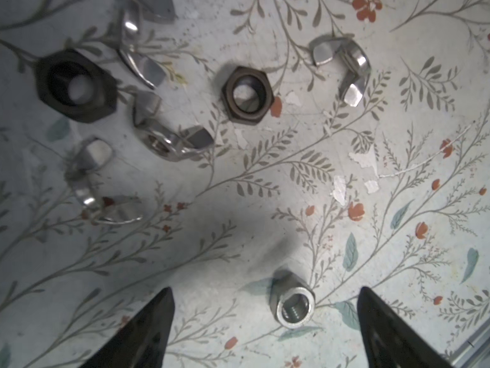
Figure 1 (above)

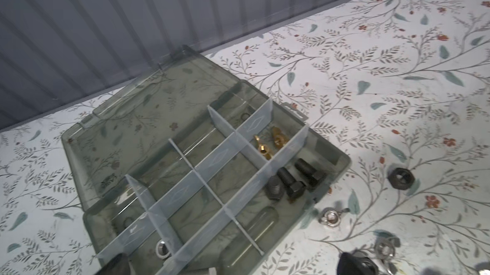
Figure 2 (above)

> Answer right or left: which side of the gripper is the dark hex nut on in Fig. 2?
Right.
